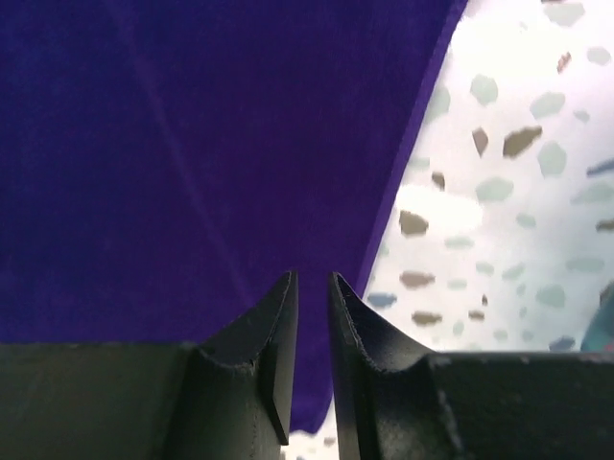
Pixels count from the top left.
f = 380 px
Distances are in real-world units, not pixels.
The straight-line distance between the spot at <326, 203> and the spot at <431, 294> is 9.0 cm.
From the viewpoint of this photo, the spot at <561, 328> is 23.7 cm away.
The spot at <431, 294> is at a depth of 23.7 cm.
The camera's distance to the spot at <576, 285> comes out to 22.3 cm.
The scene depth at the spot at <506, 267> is 22.3 cm.
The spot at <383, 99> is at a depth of 18.5 cm.
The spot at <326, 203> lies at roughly 21.3 cm from the camera.
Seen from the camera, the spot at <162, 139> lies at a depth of 20.8 cm.
